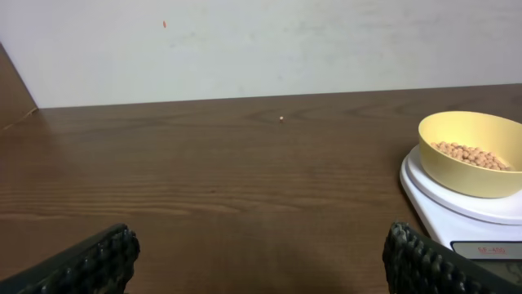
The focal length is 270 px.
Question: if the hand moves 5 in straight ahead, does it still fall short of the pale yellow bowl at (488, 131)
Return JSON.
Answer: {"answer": true}

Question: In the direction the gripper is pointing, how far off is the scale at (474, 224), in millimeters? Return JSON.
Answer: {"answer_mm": 130}

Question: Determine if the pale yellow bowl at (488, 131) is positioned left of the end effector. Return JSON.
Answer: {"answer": false}

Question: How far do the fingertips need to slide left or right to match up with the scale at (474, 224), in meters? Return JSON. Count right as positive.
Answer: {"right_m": 0.210}

